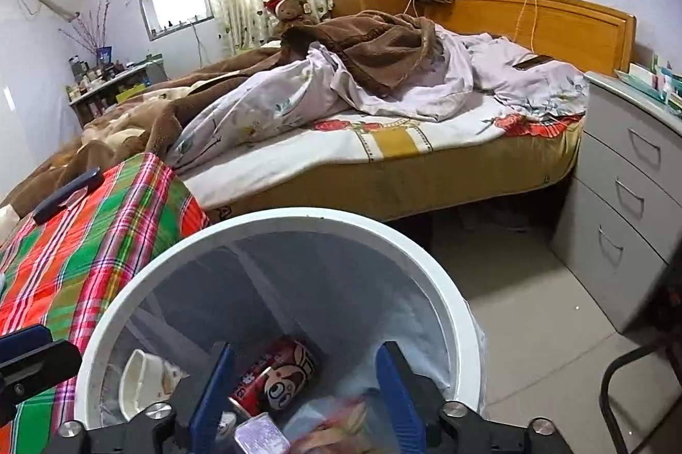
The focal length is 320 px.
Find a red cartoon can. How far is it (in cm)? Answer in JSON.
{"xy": [271, 383], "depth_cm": 26.6}
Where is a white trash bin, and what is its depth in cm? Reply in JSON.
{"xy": [336, 278], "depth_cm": 24.2}
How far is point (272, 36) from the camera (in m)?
1.988
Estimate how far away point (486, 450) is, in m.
0.057
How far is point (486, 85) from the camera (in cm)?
72.2
